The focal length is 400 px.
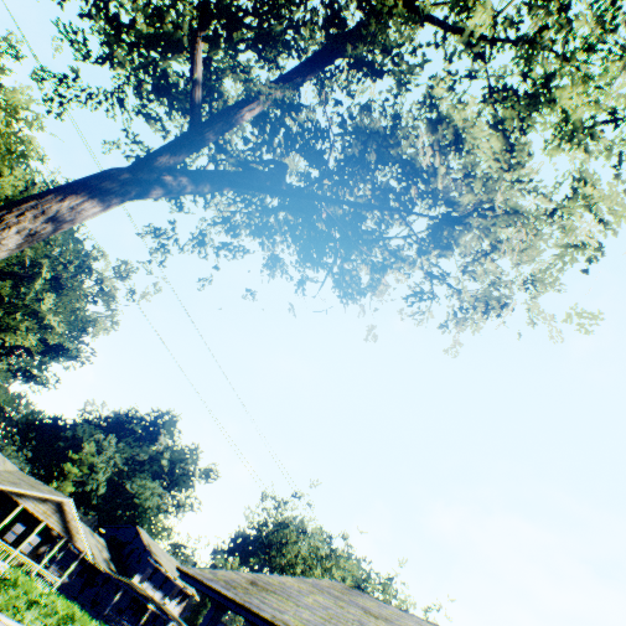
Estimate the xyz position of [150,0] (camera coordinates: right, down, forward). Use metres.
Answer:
(-2.34, -4.49, 5.96)

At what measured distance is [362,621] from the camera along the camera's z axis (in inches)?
281

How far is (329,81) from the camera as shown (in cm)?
953

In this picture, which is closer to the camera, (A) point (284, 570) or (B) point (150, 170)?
(B) point (150, 170)

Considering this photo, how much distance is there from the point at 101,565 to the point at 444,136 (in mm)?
51291

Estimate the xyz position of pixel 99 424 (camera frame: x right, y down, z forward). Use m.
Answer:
(-40.55, 21.36, 75.10)

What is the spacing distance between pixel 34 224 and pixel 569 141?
25.1ft

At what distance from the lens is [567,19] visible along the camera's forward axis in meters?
4.96

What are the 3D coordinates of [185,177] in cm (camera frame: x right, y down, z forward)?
(-199, -209, 630)

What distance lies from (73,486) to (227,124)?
225ft

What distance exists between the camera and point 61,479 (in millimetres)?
53880

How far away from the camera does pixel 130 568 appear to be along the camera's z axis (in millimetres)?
46816

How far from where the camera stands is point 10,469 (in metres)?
37.0

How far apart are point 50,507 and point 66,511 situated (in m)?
1.45

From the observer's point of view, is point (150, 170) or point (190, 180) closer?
point (150, 170)

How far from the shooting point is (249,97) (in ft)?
18.9

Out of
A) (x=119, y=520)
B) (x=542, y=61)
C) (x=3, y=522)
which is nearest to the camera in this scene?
(x=542, y=61)

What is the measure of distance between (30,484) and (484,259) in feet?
130

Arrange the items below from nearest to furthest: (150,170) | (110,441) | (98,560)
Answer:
(150,170) < (98,560) < (110,441)

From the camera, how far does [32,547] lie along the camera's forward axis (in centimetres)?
3539

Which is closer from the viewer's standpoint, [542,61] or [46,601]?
[542,61]

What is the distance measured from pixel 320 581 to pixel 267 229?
11.5 meters

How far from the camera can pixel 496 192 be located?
8632mm
